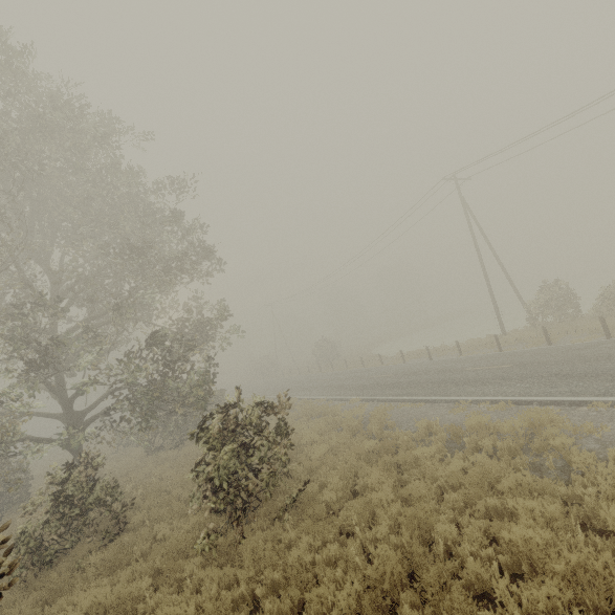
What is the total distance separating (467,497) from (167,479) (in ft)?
39.2

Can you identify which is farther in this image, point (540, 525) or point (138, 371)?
point (138, 371)

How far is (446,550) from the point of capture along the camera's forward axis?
17.9 feet

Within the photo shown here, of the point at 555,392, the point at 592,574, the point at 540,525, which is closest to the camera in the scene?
the point at 592,574

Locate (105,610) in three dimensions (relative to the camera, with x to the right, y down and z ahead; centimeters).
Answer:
(-385, 577, 632)

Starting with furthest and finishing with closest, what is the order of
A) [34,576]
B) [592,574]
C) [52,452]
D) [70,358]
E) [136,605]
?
[52,452], [70,358], [34,576], [136,605], [592,574]

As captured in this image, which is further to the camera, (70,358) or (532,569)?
(70,358)

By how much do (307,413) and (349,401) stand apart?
89.2 inches

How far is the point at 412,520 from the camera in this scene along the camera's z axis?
5.97 meters

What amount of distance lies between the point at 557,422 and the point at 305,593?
23.8ft

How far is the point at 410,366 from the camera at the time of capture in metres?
22.2

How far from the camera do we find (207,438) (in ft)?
25.6

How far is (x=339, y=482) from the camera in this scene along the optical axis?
805 centimetres

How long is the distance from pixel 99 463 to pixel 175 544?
4715 millimetres

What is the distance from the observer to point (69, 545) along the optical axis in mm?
9083

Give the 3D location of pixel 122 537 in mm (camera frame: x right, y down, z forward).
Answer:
(-5091, 6344, 9134)

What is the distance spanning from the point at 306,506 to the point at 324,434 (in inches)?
242

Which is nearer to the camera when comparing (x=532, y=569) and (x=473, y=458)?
(x=532, y=569)

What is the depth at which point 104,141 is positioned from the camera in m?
15.5

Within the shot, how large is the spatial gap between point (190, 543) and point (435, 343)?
105 feet

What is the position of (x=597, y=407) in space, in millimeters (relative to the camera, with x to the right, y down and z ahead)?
(7486, 2583, 8636)

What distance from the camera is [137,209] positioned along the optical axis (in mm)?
16064

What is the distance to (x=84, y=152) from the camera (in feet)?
44.9
